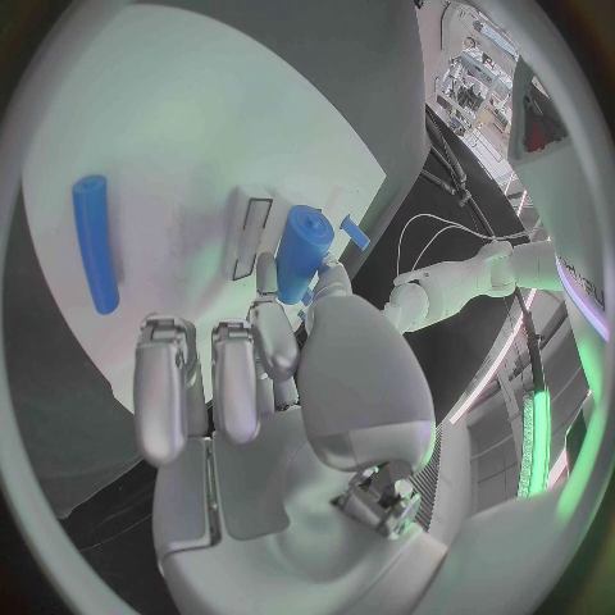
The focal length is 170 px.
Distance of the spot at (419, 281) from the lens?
Close to 34.6 cm.
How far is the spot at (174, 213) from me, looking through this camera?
Somewhere near 7.2 cm.
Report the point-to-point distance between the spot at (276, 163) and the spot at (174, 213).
About 6.9 cm, straight-line.
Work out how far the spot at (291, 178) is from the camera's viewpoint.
Somewhere near 12.0 cm.
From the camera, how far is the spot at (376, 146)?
The depth is 17.3 cm.
